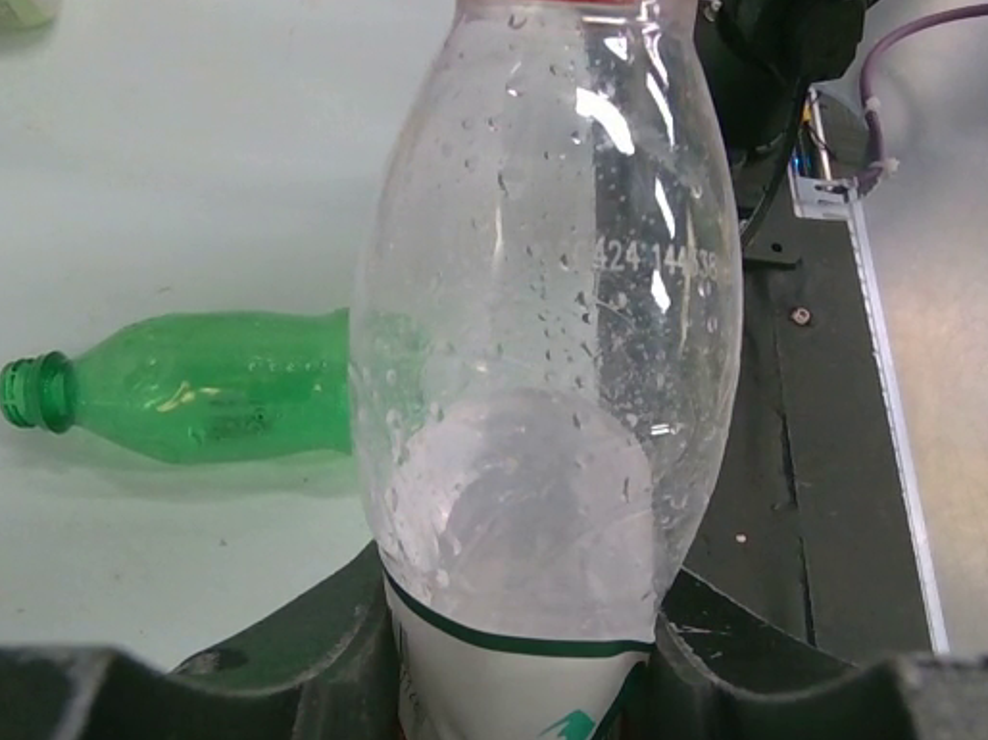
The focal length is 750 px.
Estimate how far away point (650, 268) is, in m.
0.08
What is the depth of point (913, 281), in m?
0.42
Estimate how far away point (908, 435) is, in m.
0.38
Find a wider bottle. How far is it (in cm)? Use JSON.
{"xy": [546, 310], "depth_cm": 7.7}
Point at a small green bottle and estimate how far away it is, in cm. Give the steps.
Pixel: (222, 387)
Opposite edges: (171, 316), (176, 462)
Size in the image = √((176 − 171)² + (462 − 316)²) = 146 px
Physical size ≈ 5.7 cm
Depth = focal length × physical size / size in the image = 750 × 5.7 / 146 = 29.3 cm
